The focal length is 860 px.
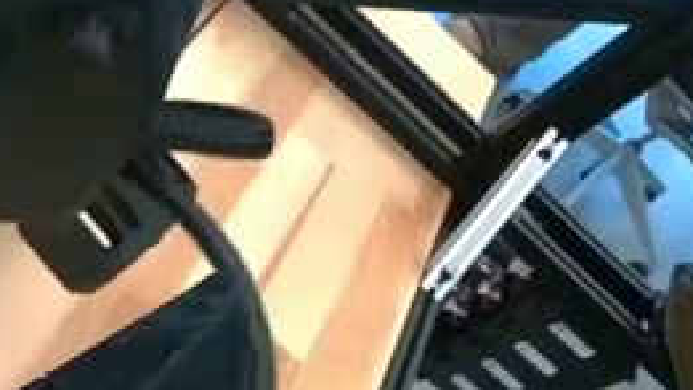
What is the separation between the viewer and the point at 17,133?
0.465 ft

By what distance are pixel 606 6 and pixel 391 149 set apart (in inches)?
7.96

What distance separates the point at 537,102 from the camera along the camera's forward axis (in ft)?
2.099

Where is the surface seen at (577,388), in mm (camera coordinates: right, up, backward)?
(209, -175, -777)

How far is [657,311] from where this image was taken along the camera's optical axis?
764 millimetres

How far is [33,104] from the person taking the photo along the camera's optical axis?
0.137 metres

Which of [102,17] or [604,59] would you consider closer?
[102,17]

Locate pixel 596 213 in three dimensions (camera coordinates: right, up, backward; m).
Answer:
(0.719, -0.052, -2.453)

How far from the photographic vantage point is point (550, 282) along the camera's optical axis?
72.6cm

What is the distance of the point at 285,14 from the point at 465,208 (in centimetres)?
21.0

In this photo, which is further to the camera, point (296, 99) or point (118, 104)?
point (296, 99)

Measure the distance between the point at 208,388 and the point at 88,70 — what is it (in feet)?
0.205

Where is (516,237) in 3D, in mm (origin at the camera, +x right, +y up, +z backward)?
(143, -35, -720)

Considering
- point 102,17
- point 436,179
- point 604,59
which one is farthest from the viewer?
point 436,179

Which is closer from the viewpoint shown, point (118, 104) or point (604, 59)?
point (118, 104)

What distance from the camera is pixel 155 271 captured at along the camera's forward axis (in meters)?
0.489

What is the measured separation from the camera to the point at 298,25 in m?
0.662

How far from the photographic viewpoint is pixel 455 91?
2.559 ft

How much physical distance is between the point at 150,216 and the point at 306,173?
0.357 metres

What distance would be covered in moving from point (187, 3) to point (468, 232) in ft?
1.670

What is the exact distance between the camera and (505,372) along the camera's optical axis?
2.611 feet

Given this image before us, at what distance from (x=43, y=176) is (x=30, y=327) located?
306mm

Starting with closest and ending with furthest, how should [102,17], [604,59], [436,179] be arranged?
[102,17], [604,59], [436,179]
